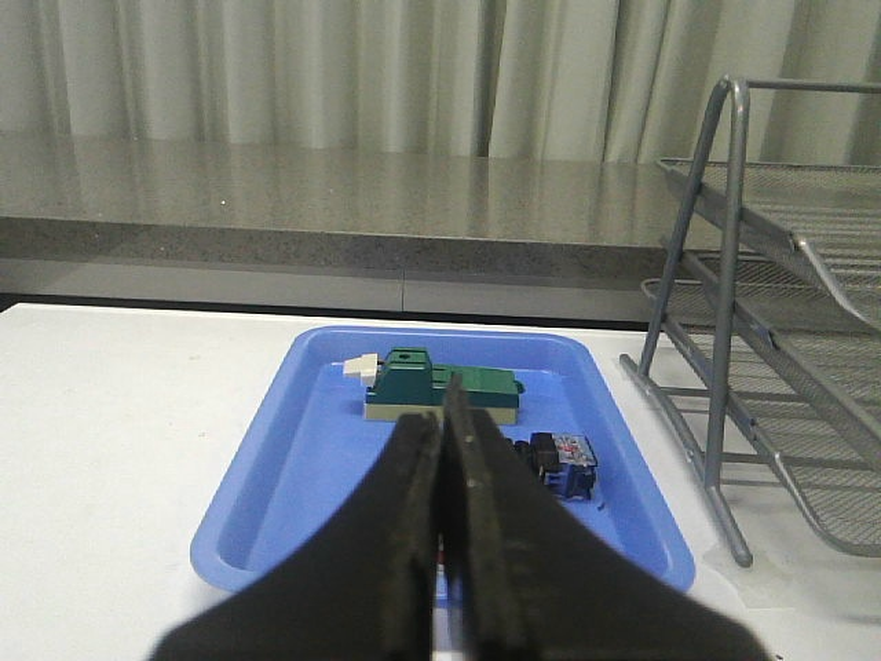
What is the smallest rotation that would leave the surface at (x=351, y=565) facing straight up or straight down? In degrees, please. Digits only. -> 15
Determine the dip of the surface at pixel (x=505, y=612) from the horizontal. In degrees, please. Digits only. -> 68
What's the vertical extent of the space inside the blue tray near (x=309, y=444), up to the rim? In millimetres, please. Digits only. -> 30
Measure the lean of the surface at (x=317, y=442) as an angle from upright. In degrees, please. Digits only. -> 89
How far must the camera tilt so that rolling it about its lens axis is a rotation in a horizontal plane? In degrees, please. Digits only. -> 67
